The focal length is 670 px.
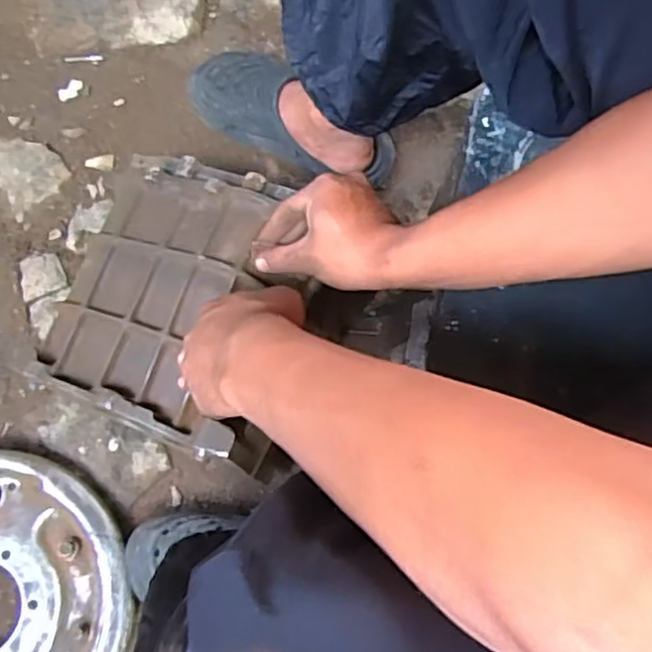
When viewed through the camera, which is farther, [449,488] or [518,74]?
[518,74]

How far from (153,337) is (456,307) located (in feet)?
0.839

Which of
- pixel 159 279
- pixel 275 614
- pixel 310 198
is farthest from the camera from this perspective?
pixel 159 279

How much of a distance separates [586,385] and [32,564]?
543 mm

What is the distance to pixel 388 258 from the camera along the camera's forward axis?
47.8 cm

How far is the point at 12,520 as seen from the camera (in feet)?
2.160

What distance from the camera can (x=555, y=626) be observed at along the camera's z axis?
173 millimetres

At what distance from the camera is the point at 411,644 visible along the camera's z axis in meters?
0.212

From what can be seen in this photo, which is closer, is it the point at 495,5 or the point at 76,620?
the point at 495,5

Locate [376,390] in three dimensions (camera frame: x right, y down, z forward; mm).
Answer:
(20, 26, 269)

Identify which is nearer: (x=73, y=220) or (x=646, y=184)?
(x=646, y=184)

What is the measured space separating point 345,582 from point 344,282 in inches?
12.06

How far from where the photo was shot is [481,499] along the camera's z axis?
199 mm

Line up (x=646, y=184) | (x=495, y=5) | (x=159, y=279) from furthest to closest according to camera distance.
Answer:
(x=159, y=279), (x=495, y=5), (x=646, y=184)

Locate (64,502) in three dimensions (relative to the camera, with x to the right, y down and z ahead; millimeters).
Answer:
(-264, 178, 660)

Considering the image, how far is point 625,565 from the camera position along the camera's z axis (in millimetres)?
168

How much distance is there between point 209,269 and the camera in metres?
0.571

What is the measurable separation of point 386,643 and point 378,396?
9.1 centimetres

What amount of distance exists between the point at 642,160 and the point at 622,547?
0.812 feet

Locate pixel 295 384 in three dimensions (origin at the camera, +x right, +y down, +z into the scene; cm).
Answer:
(-1.5, 2.8, 31.4)

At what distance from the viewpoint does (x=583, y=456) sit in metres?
0.213

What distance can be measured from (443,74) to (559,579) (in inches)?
18.88

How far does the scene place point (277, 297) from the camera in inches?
17.35
